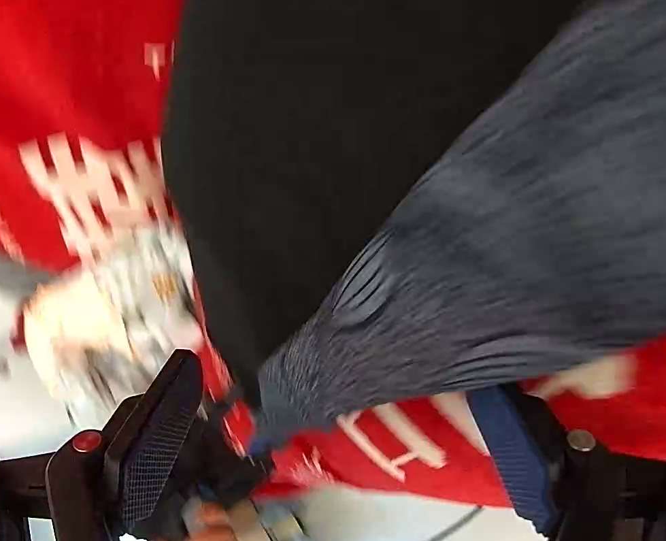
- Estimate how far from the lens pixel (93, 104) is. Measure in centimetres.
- 43.7cm
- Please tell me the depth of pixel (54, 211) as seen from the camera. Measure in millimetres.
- 610mm
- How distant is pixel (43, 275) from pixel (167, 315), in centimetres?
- 38.2cm
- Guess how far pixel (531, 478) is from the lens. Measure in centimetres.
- 7.3cm
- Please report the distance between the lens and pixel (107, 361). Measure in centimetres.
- 82.6cm
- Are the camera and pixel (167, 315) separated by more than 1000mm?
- no
